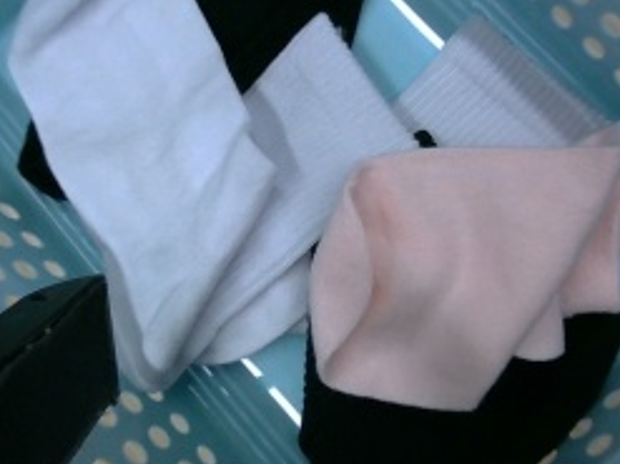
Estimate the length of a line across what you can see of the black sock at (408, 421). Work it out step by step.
Physical size: about 9.8 cm
Edge pixels: (303, 431), (593, 404)
Size in the image = sqrt((593 - 303)^2 + (431 - 404)^2) = 291 px
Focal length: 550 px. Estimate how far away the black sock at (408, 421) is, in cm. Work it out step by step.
Distance = focal length * physical size / size in the image = 550 * 9.8 / 291 = 18.5 cm
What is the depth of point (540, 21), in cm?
19.3
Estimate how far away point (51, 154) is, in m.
0.214
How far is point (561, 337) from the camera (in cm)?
17.8
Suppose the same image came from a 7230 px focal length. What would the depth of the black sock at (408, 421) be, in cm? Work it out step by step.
Distance = focal length * physical size / size in the image = 7230 * 9.8 / 291 = 243.5 cm
